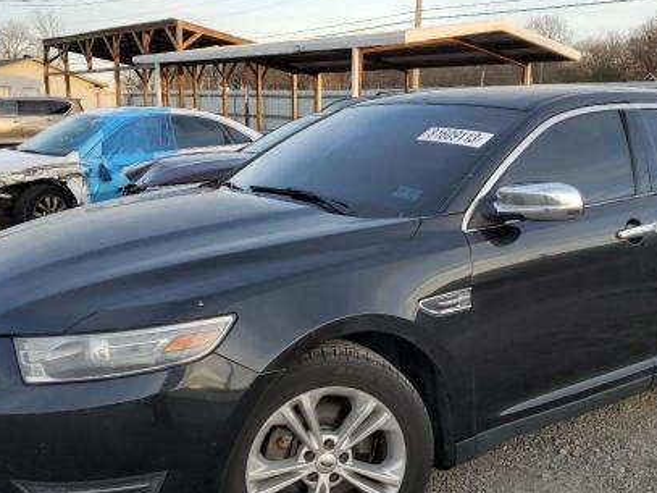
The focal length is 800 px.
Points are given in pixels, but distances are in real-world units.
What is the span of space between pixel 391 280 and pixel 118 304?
0.91 meters

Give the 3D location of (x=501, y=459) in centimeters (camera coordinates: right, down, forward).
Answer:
(79, 98, 360)

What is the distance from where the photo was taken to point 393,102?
4062mm

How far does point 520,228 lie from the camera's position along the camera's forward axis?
313 cm

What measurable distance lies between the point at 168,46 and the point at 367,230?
1248 inches

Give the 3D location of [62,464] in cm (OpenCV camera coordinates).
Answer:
(-78, 64, 238)

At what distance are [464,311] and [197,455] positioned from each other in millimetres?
1093

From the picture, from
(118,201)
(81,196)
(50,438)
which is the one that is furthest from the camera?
(81,196)

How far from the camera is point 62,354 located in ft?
7.89

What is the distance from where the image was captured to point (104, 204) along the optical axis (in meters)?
3.86

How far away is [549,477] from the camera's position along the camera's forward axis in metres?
3.42

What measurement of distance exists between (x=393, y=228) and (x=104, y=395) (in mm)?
1170

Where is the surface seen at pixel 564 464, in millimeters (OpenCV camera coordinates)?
(1065, 985, 3541)

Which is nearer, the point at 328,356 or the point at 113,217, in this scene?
the point at 328,356

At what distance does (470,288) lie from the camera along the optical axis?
2939 millimetres

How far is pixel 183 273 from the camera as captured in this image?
261 cm

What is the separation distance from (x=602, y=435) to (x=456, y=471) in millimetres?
861

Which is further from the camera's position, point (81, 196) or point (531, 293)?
point (81, 196)

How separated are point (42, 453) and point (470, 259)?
62.4 inches

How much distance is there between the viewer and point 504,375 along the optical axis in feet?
10.1

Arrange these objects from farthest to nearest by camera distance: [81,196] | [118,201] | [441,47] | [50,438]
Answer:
[441,47] → [81,196] → [118,201] → [50,438]

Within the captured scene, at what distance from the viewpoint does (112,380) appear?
93.7 inches

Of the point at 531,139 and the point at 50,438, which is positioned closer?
the point at 50,438
